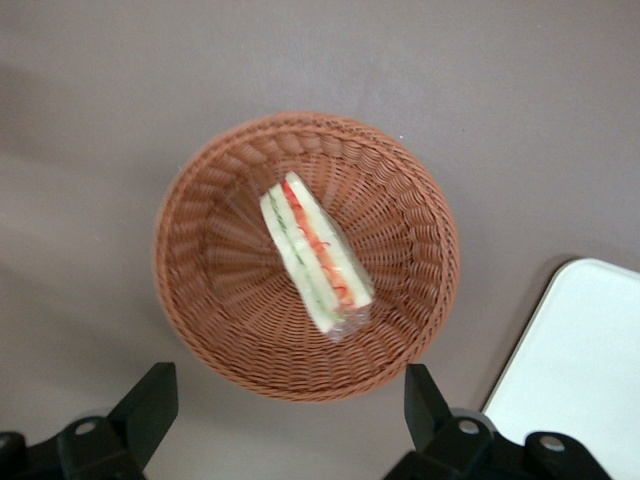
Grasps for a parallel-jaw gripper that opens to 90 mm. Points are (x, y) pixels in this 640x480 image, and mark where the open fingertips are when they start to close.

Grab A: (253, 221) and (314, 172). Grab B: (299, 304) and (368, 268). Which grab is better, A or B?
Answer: B

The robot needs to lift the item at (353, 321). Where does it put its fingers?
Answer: [[285, 292], [357, 242]]

